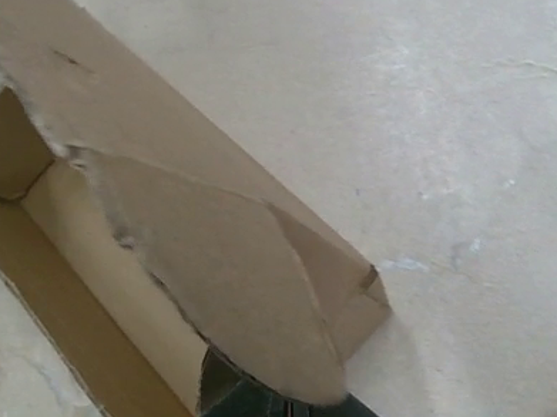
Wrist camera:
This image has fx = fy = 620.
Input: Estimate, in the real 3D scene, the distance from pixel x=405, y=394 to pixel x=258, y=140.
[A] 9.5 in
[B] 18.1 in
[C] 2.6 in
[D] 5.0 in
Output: [D]
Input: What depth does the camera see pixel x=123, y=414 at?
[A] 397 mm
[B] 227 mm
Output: [B]
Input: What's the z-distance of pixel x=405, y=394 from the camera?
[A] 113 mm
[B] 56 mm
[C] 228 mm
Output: [C]
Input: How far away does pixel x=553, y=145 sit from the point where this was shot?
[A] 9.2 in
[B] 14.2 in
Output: [A]
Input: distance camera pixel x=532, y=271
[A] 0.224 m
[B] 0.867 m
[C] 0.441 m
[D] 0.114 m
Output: [A]
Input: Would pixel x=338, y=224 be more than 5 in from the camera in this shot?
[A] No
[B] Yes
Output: [B]
